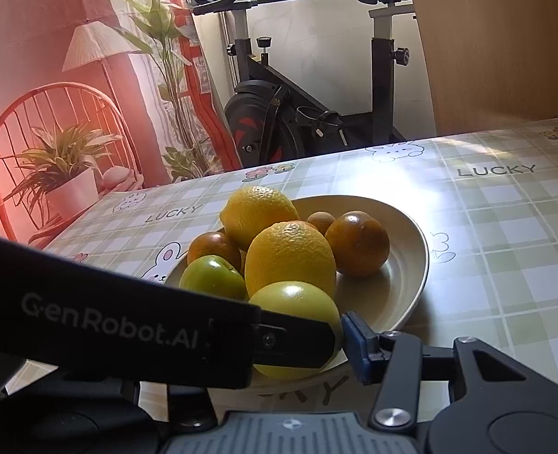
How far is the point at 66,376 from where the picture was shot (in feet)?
0.209

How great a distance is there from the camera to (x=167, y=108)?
3.317 feet

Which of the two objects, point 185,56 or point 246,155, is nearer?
point 185,56

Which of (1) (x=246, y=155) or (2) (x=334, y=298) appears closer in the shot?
(2) (x=334, y=298)

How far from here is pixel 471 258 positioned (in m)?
0.213

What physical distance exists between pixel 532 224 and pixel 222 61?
1570 millimetres

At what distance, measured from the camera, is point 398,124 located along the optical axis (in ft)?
4.061

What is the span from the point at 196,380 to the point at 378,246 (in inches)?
6.45

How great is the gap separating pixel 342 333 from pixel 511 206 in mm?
219

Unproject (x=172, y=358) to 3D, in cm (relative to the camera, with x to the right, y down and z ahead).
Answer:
(-2.3, 2.7, 6.6)

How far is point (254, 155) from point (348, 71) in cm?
52.7

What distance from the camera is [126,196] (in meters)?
0.644

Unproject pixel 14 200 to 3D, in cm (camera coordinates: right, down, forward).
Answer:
(-60.7, -6.5, 60.6)

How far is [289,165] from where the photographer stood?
49.3 centimetres

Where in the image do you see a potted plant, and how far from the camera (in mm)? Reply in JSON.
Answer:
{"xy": [52, 162], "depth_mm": 677}

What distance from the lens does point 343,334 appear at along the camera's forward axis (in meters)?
0.123

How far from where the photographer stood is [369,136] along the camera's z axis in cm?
106.5

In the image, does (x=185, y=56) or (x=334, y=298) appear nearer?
(x=334, y=298)
